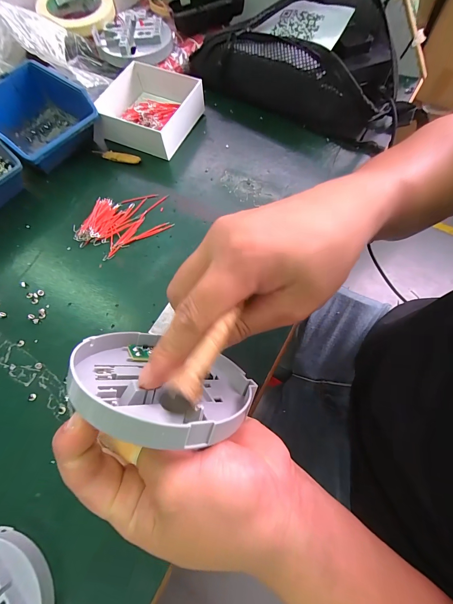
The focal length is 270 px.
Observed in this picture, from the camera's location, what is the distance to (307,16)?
1.132 feet

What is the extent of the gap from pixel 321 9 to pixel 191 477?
519 mm

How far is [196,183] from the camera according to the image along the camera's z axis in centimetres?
34.2

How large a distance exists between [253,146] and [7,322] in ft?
1.164

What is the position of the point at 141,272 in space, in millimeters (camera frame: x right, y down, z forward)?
(-92, -32, 294)

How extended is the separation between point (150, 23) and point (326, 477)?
25.57 inches

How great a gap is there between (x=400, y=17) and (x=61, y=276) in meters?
0.538

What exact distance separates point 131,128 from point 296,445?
46.0cm

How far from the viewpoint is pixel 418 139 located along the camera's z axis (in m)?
0.249

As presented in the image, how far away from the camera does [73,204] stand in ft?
1.102

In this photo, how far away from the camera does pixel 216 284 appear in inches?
5.09

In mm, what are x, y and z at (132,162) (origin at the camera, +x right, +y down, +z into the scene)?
(-122, -181, 352)

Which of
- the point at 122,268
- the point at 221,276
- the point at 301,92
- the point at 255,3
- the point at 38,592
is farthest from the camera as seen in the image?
the point at 255,3

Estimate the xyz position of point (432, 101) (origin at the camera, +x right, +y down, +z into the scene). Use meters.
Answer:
(0.796, -0.776, 1.046)

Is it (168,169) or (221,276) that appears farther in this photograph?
(168,169)

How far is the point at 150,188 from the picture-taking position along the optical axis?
1.109ft

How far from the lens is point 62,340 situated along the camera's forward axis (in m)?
0.267

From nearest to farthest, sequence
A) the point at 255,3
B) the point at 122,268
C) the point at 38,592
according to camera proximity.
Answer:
the point at 38,592 → the point at 122,268 → the point at 255,3

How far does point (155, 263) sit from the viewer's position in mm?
299

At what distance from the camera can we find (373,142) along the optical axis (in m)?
0.353

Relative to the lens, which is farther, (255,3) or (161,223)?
(255,3)

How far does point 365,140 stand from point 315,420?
375 mm

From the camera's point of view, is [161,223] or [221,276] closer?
[221,276]
